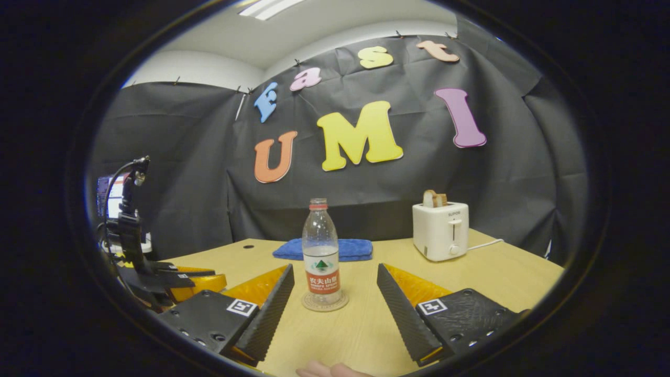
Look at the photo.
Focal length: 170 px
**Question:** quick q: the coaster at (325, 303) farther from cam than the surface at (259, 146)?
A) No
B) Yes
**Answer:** A

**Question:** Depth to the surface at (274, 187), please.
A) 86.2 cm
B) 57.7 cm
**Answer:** A

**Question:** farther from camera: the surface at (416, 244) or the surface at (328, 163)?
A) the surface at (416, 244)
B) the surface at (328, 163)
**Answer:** B

